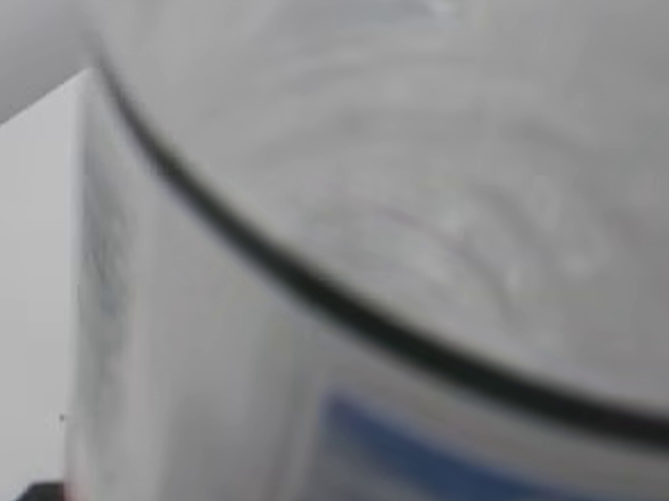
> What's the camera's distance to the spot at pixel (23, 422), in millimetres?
approx. 314mm
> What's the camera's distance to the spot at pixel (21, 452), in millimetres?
approx. 304mm
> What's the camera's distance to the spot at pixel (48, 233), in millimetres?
approx. 397mm
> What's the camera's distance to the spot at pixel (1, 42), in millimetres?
approx. 488mm
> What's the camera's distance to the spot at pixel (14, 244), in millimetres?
approx. 397mm
